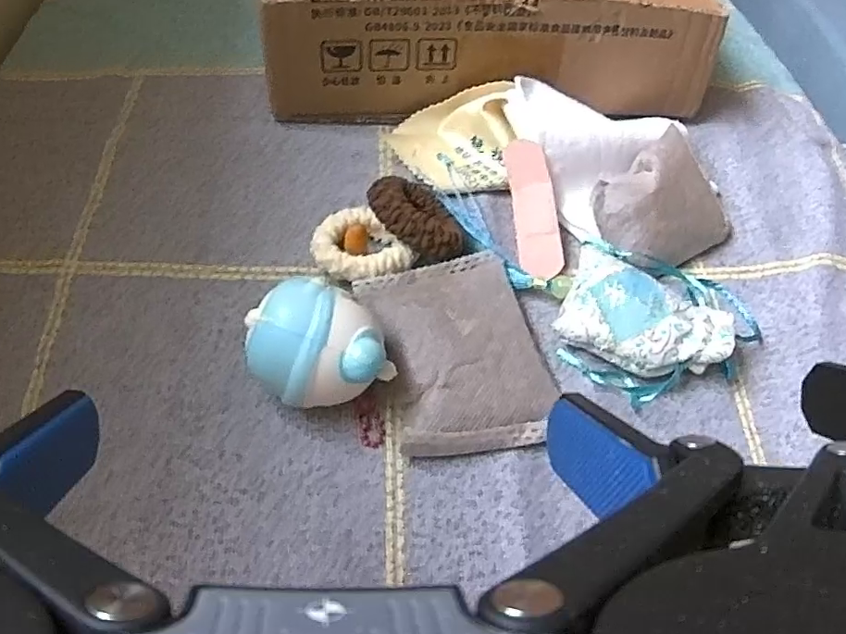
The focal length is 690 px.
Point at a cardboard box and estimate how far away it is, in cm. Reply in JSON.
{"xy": [458, 12], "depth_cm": 31.6}
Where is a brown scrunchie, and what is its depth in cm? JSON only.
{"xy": [406, 208], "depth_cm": 28.3}
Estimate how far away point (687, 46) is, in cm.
32.4
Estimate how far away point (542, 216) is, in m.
0.30
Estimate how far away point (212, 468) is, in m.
0.24
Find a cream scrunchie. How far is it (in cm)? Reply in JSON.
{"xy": [324, 258], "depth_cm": 28.9}
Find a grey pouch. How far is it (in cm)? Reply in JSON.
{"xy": [473, 388], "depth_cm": 24.2}
